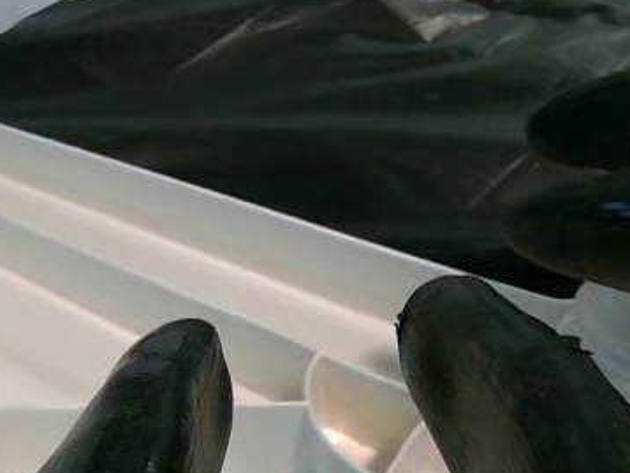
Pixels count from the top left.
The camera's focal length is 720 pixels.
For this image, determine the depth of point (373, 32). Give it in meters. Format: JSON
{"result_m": 0.438}

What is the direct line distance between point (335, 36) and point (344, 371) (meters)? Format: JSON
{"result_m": 0.298}

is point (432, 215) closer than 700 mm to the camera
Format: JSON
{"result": true}

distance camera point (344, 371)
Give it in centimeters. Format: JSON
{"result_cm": 18.1}

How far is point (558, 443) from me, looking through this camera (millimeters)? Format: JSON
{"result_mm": 65}

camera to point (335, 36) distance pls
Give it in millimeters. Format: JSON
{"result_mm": 436}

